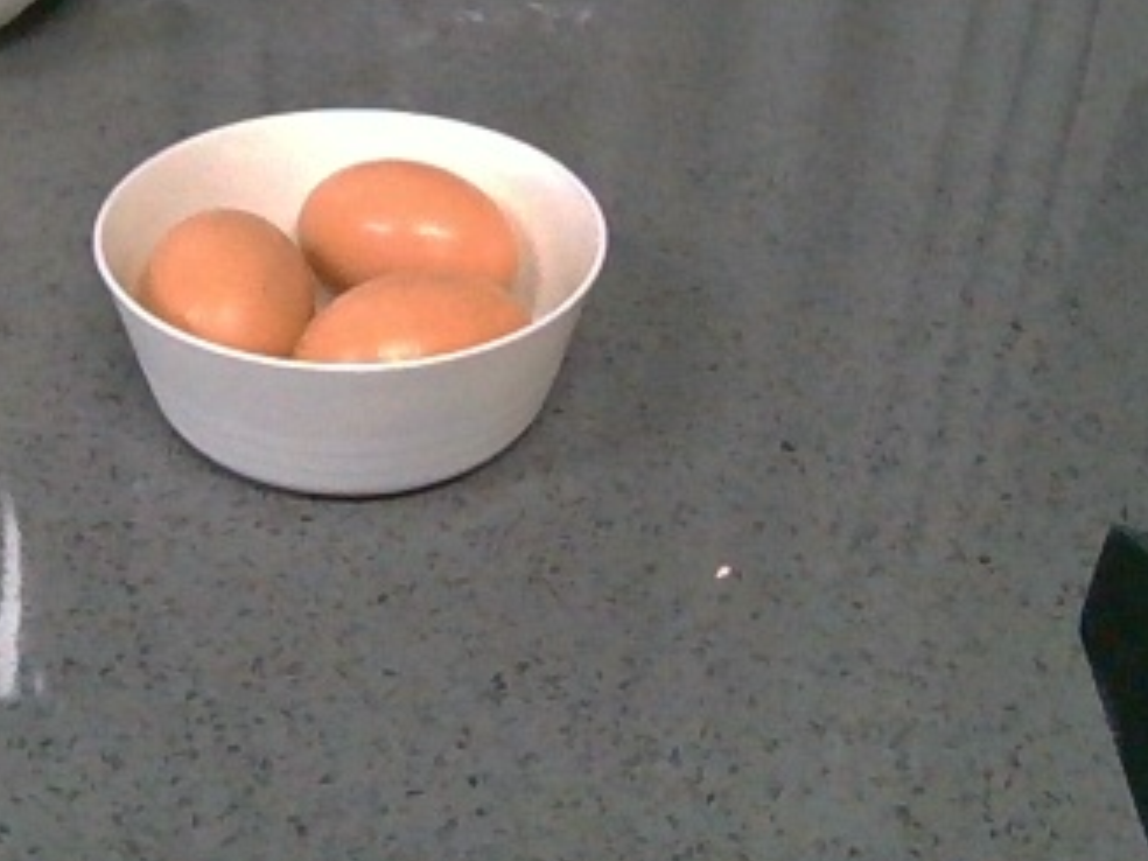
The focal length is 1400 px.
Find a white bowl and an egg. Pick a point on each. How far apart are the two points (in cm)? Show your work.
White bowl: pixel (351, 432), depth ≈ 29.2 cm
Egg: pixel (225, 278), depth ≈ 31.6 cm
Offset across the image ≈ 4.3 cm
Depth offset = 31.6 - 29.2 = 2.4 cm
Distance = √(offset across the image² + depth offset²) = √(4.3² + 2.4²) = 4.9 cm
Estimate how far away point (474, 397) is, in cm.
29.5
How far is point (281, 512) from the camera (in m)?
0.311
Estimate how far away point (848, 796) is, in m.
0.248
